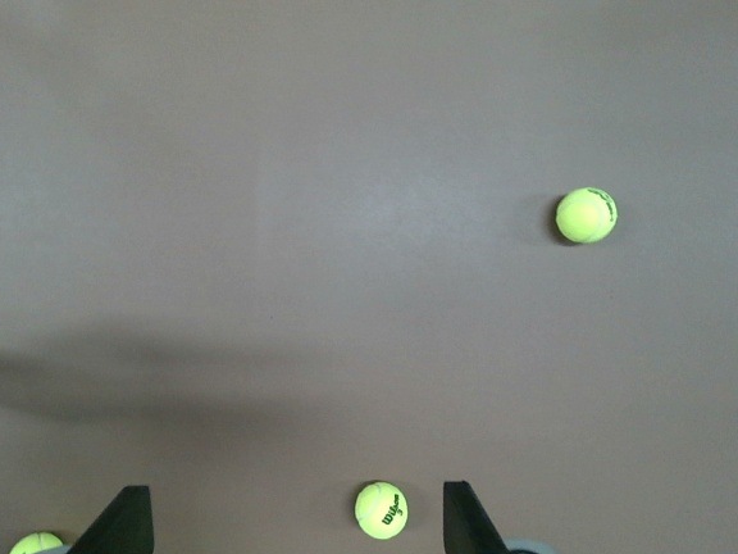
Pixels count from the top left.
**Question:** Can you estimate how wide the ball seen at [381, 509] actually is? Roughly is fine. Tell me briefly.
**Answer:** To grasp the ball seen at [381, 509], the gripper must open about 7 cm.

